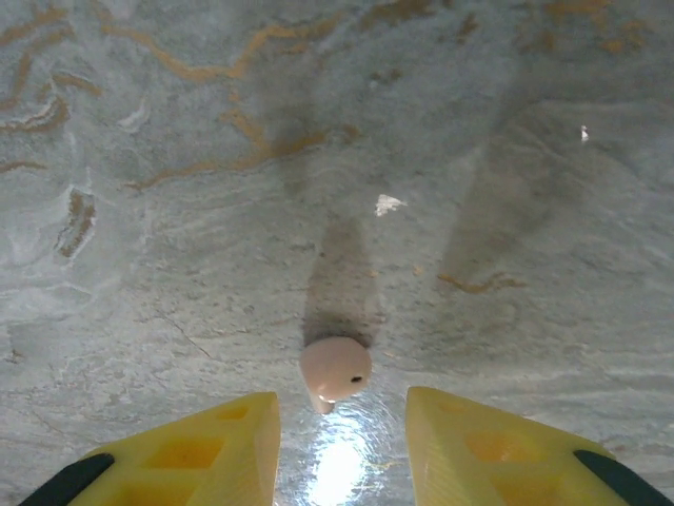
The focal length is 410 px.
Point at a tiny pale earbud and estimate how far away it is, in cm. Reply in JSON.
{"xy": [335, 364], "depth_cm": 9.3}
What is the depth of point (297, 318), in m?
0.10
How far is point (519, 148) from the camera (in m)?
0.06
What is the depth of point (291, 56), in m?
0.06
